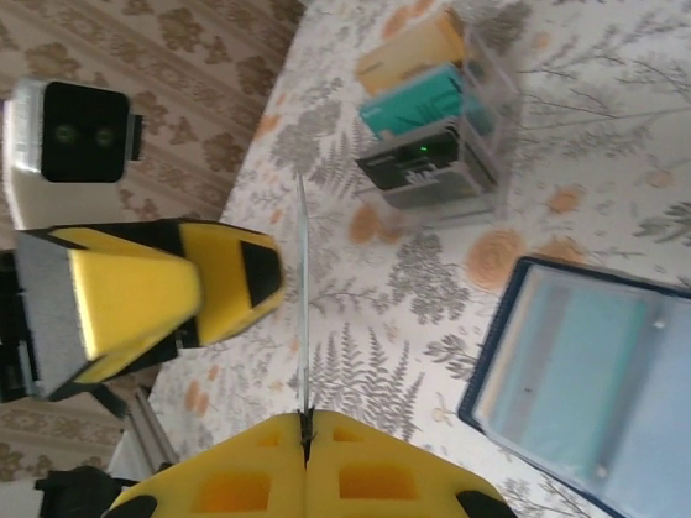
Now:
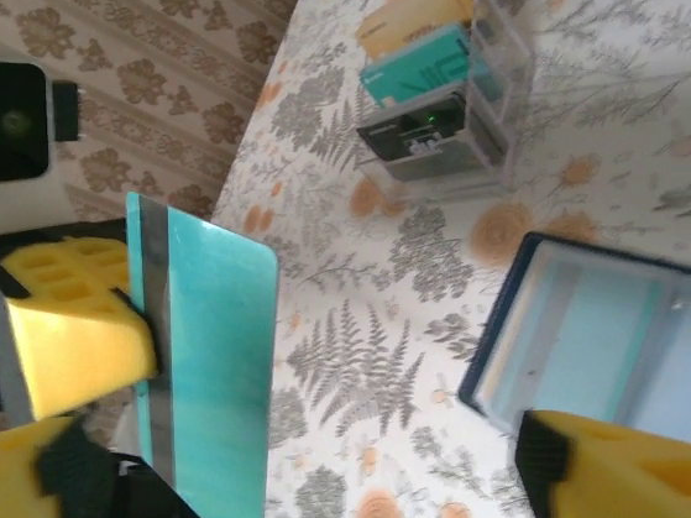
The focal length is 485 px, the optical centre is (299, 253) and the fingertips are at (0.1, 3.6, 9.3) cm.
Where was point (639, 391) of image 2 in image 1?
[627, 406]
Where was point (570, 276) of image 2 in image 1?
[561, 298]
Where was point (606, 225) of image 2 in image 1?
[592, 250]
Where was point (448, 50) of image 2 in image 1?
[441, 87]
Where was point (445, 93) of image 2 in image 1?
[440, 127]
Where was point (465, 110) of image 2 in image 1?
[459, 143]
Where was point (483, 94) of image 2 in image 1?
[475, 128]
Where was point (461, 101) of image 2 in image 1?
[455, 135]
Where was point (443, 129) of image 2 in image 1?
[437, 160]
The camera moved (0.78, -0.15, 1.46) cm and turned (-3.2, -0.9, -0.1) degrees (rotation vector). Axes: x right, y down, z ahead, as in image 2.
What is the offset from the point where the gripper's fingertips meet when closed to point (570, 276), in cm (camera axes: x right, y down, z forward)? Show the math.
In image 1: (561, 298)
Lens distortion: small
Without the rotation = (561, 298) rotated by (3.2, 0.9, 0.1) degrees = (570, 272)
Shift in y = 272 - 276 = -4 px, too small to triangulate
Depth ≈ 23.5 cm
Right of the camera ≈ 13.3 cm
Down from the camera ≈ 1.1 cm
Offset = (right, down, depth) - fingertips = (13.3, 1.1, 23.5) - (0.1, 3.6, 9.3) = (13.2, -2.5, 14.2) cm
Is that point where the fingertips would close? no
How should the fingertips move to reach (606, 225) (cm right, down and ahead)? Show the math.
In image 1: (592, 250)
Lens distortion: small
Without the rotation = (592, 250) rotated by (3.2, 0.9, 0.1) degrees = (603, 223)
Shift in x = 603 - 606 = -3 px, too small to triangulate
Depth ≈ 23.9 cm
Right of the camera ≈ 15.4 cm
Down from the camera ≈ -1.4 cm
Offset = (right, down, depth) - fingertips = (15.4, -1.4, 23.9) - (0.1, 3.6, 9.3) = (15.3, -5.0, 14.6) cm
Is that point where the fingertips would close? no
